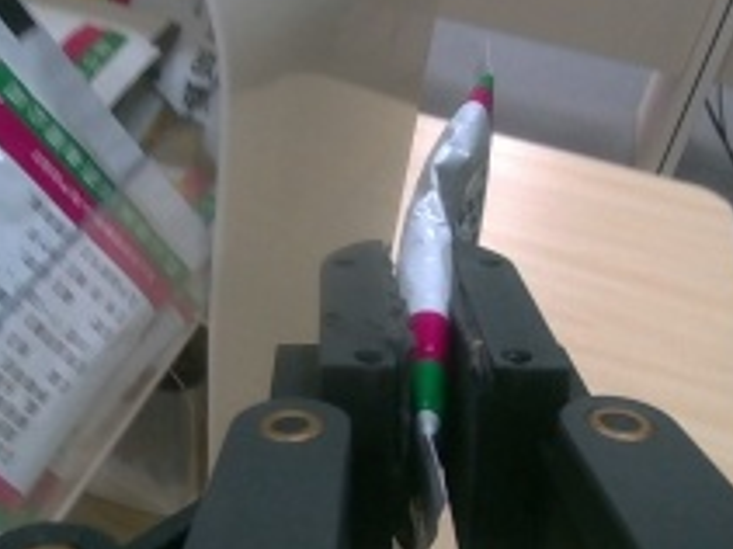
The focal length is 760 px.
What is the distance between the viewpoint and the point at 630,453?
0.067 meters

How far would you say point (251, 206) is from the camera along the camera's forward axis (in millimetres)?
175

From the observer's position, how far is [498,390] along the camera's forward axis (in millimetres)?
75

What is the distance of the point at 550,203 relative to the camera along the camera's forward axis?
0.445m

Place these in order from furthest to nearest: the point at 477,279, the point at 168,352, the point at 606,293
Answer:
the point at 606,293 > the point at 168,352 > the point at 477,279

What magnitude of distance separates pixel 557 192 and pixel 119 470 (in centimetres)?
31.2

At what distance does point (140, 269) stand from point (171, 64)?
2.43 inches

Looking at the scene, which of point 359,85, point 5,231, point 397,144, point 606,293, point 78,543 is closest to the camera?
point 78,543

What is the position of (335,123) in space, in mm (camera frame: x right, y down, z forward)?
(-9, -43, 211)

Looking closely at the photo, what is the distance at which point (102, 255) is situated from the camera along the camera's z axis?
0.484ft

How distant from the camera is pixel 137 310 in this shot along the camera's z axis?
0.155m

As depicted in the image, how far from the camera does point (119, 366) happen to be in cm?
15.4

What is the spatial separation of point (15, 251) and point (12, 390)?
0.081 feet

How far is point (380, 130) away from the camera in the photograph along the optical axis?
10.14 inches

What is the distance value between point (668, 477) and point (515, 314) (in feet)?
0.084

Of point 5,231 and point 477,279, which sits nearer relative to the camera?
point 477,279

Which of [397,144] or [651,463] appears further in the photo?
[397,144]

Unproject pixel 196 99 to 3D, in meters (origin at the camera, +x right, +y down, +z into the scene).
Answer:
(-0.043, -0.044, 0.188)

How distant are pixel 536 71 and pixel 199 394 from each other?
6.787ft

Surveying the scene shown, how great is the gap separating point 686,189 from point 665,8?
107.8 centimetres

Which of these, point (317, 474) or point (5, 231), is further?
point (5, 231)

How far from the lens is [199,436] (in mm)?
211

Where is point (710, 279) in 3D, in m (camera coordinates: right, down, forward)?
(0.181, 0.002, 0.406)
